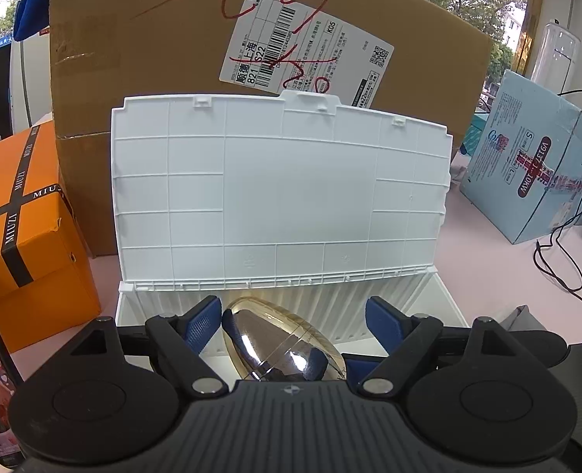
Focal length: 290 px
**Question:** Between the open white plastic box located at x=439, y=304 and the surface at x=135, y=217, how far is it? If something is missing from the image, reply "not visible".
**Answer:** 207 mm

**Question:** What distance is the surface at x=179, y=39 from the camera at?
**Answer:** 159 mm

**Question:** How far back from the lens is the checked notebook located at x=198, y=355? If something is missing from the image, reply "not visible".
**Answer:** not visible

**Question:** Where in the image can you see the pink tabletop? If something is missing from the image, reply "not visible".
**Answer:** x=485, y=258

**Question:** Which is nearer in depth, the light blue carton or the surface at x=440, y=58? If something is missing from the image, reply "not visible".
**Answer:** the surface at x=440, y=58

**Question:** Find a big cardboard carton and give the pixel. If something is missing from the image, reply "not visible".
**Answer:** x=155, y=75

